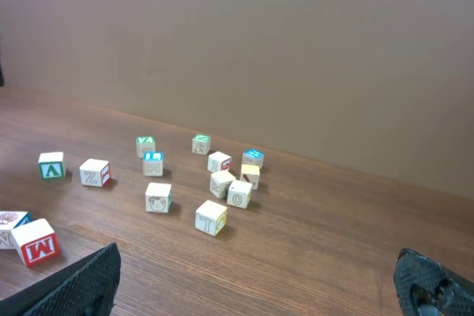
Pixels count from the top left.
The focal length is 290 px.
Aligning the TCP with the cream oval-marked cube at <240, 188> requires a shift to the left.
Projected onto the approach axis, the distance from the fingertips to the cream oval-marked cube at <240, 188> comes to 294 mm.
The straight-line distance between the gripper tips and the small wooden cube at <211, 220> is 272 mm.
